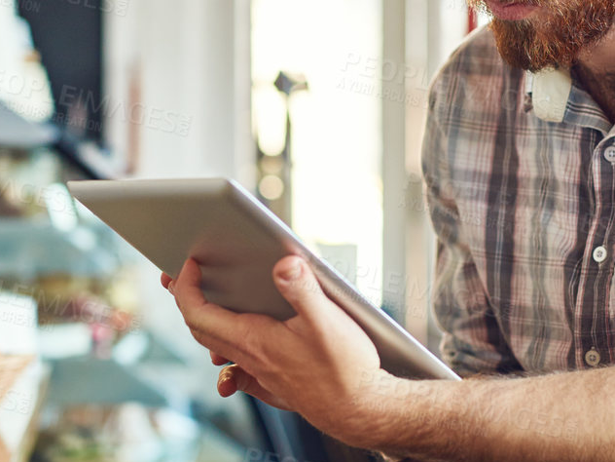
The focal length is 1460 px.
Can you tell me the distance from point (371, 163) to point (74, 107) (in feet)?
3.18

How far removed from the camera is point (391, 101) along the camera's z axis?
15.3 ft

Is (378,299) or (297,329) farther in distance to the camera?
(378,299)

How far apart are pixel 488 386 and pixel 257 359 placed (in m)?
0.19

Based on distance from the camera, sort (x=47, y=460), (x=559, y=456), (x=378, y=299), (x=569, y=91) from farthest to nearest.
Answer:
1. (x=378, y=299)
2. (x=47, y=460)
3. (x=569, y=91)
4. (x=559, y=456)

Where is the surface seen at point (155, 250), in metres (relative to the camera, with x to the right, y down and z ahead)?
(-0.13, 0.02, 1.31)

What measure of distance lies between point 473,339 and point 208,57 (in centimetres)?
315

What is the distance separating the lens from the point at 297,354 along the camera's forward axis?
1.16 metres

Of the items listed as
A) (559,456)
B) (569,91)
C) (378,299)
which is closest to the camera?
(559,456)

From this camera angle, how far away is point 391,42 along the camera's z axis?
4.65m

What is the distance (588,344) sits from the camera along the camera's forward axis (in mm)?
1487

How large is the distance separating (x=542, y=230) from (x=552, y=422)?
0.45m

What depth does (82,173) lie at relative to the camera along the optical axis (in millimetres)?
3373

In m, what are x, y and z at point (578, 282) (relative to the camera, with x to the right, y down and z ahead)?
(0.28, 0.05, 1.50)

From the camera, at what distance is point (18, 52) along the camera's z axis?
342 centimetres

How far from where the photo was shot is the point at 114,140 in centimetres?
431

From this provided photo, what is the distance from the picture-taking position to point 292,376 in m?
1.17

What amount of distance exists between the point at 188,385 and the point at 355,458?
3.08 feet

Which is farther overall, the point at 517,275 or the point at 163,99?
the point at 163,99

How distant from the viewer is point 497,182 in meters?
1.60

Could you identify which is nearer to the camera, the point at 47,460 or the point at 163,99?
the point at 47,460

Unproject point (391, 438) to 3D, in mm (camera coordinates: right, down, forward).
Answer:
(66, 160, 1155)

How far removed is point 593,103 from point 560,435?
511 mm
